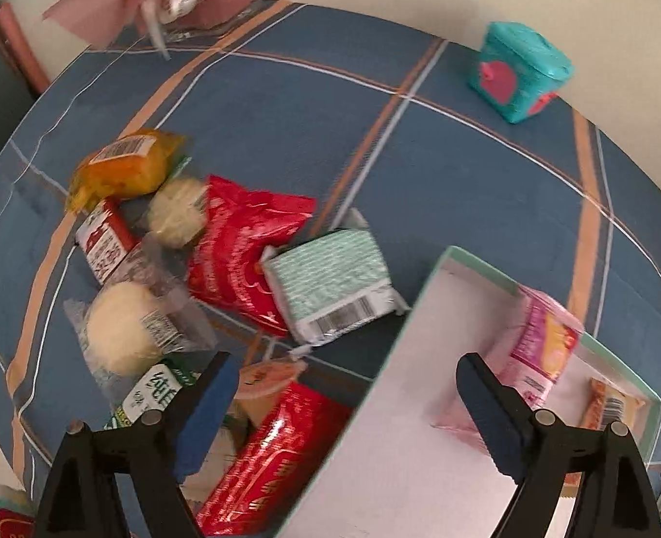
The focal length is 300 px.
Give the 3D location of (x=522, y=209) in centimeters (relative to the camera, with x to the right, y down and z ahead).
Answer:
(15.4, -4.9, 20.1)

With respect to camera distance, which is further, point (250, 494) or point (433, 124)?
point (433, 124)

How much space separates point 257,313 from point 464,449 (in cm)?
15.5

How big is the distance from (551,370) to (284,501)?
174 mm

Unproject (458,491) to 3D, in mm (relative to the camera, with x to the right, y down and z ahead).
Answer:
(84, 148, 144)

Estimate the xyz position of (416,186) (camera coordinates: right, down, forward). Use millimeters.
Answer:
(62, -60, 204)

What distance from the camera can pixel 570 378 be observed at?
0.164m

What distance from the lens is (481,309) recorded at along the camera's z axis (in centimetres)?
17.8

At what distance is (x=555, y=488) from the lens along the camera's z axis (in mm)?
37

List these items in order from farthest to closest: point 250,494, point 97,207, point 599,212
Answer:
1. point 599,212
2. point 97,207
3. point 250,494

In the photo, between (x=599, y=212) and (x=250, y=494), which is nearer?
(x=250, y=494)

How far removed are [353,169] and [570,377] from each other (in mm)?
233

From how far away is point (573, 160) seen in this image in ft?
0.730

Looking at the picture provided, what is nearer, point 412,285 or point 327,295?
point 327,295

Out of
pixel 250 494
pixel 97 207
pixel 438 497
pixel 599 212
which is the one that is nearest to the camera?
pixel 250 494

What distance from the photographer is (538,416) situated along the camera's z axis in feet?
0.199

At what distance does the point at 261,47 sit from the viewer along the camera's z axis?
0.256m

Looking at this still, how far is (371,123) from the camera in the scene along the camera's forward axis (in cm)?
22.0

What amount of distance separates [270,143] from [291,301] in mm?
135

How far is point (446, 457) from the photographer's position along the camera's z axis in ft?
0.499

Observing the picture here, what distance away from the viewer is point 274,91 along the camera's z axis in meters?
0.232

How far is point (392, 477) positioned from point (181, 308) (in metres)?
0.163

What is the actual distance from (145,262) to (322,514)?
0.627 feet
